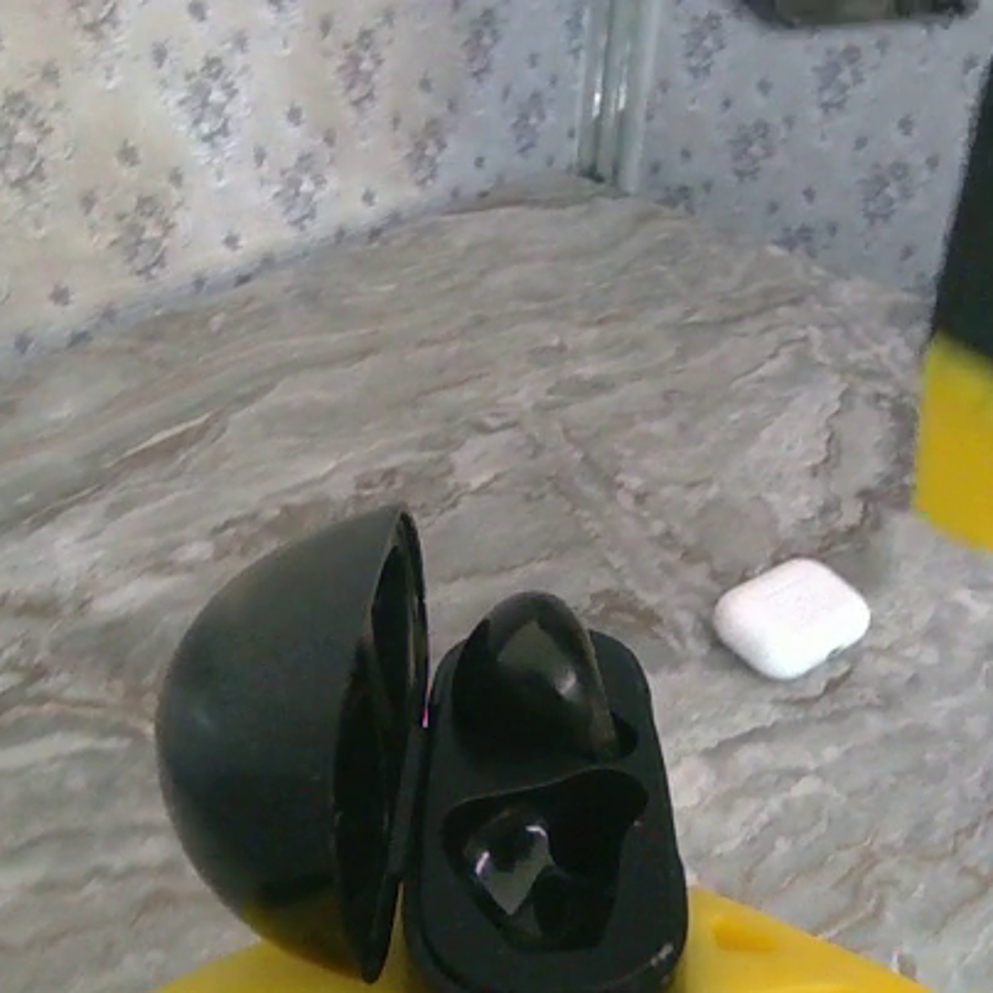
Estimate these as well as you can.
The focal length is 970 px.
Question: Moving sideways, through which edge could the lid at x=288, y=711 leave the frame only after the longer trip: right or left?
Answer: right

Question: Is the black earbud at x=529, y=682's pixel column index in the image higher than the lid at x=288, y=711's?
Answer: yes

